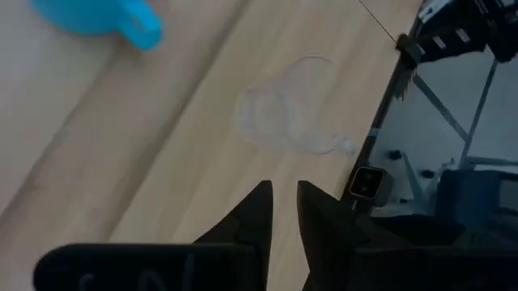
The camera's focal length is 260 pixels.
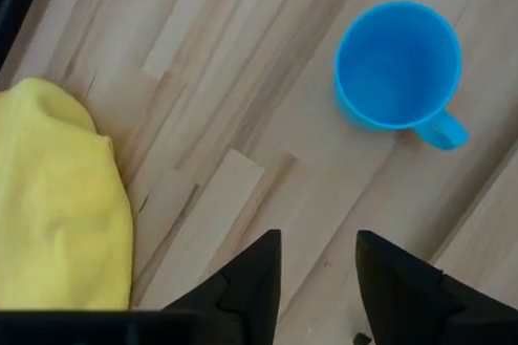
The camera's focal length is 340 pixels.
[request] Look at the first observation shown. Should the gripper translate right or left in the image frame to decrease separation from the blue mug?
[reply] left
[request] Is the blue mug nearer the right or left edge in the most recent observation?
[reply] right
